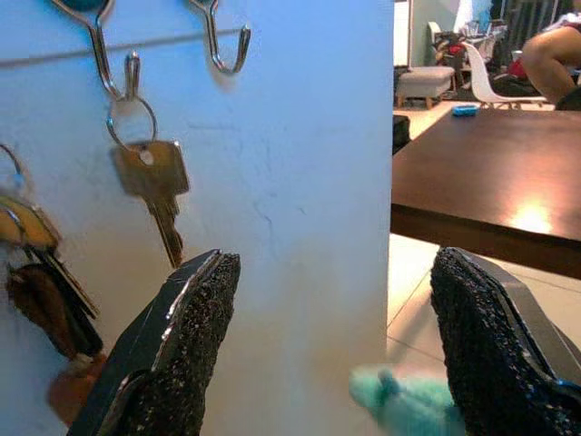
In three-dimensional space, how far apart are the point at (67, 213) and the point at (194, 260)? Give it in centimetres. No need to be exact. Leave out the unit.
5
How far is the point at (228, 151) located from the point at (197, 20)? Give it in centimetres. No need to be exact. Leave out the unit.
5
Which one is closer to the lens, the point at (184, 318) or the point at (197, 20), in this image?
point at (184, 318)
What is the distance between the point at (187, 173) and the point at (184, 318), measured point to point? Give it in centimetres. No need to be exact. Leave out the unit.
8
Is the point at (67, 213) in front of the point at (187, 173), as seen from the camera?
Yes.
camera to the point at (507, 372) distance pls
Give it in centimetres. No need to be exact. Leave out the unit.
7
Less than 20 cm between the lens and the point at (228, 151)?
Yes.
